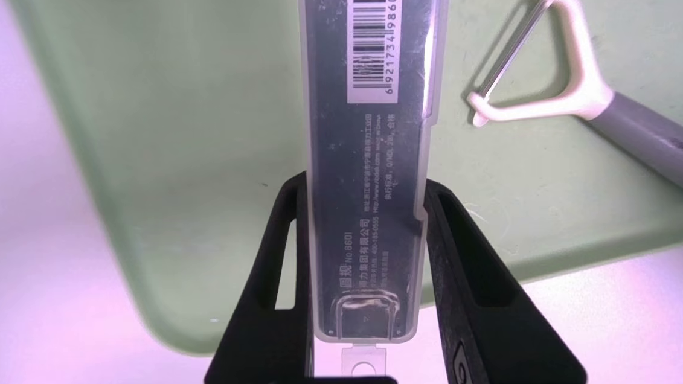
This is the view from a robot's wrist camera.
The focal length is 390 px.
Which is closest to the camera between the surface at (197, 67) and the surface at (535, 325)? Reply in plain English.
Answer:
the surface at (535, 325)
So how far away from us is the surface at (480, 162) in this picture? Reply in plain English.
Answer:
Depth: 20.9 cm.
Estimate the true distance between the surface at (229, 293) and the surface at (404, 236). Reply in plain English.
Answer:
It's about 12.7 cm.
What depth would a depth sensor at the camera report for the surface at (162, 180)? Reply in plain English.
Answer:
21.0 cm from the camera.
How far away does the surface at (158, 355) sit from the point where this was shot? Reply in plain English.
Answer:
I'd say 23.4 cm.
